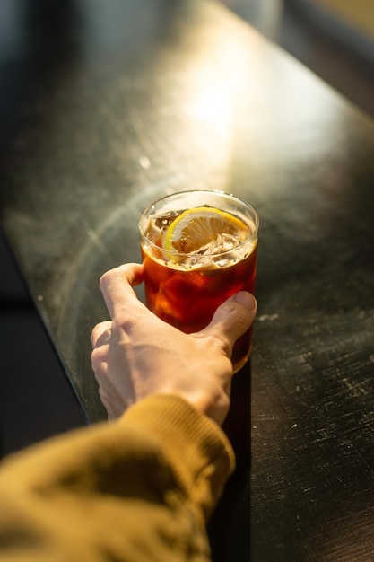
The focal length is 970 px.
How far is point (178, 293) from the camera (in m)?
0.63
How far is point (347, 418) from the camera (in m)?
0.62
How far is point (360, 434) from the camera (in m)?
0.61
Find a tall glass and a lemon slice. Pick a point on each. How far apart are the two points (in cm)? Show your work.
Tall glass: pixel (198, 269), depth ~ 61.4 cm
Lemon slice: pixel (202, 229), depth ~ 63.5 cm
Difference across the image ~ 2.7 cm
Depth difference = 63.5 - 61.4 = 2.1 cm
Total distance = sqrt(difference across the image**2 + depth difference**2) = sqrt(2.7**2 + 2.1**2) = 3.4 cm
